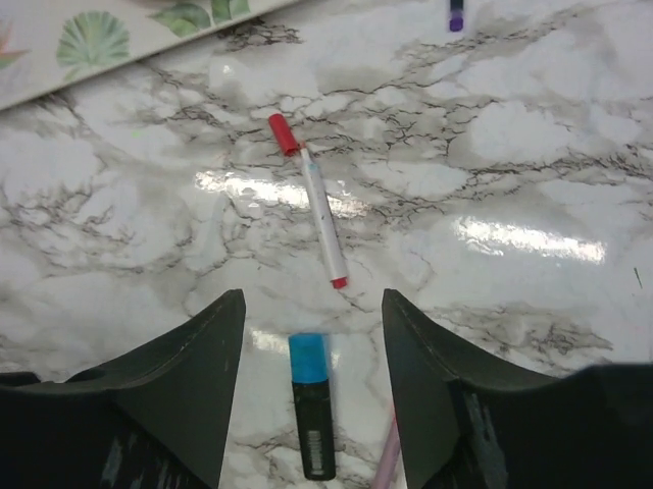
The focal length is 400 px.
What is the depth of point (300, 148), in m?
0.30
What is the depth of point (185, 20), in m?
0.32
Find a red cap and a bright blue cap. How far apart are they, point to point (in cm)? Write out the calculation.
Red cap: pixel (284, 137), depth ≈ 29.7 cm
Bright blue cap: pixel (307, 345), depth ≈ 28.5 cm
Offset across the image ≈ 15.3 cm
Depth offset = 29.7 − 28.5 = 1.2 cm
Distance = √(offset across the image² + depth offset²) = √(15.3² + 1.2²) = 15.3 cm
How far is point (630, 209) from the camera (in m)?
0.26
